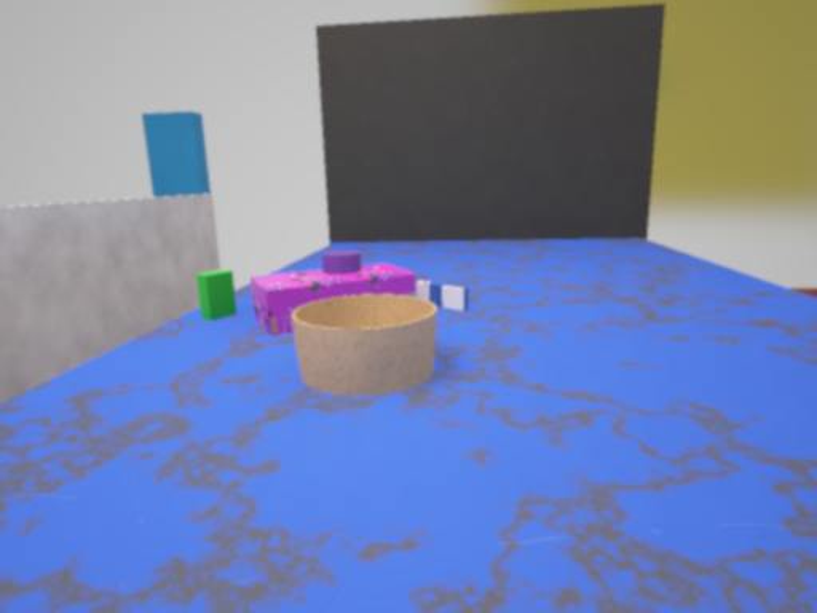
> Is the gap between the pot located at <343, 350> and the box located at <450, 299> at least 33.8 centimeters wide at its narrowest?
no
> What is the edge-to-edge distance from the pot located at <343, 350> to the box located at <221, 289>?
20.3 centimeters
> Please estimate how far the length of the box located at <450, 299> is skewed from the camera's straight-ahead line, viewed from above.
48 deg
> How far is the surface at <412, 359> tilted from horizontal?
86 deg
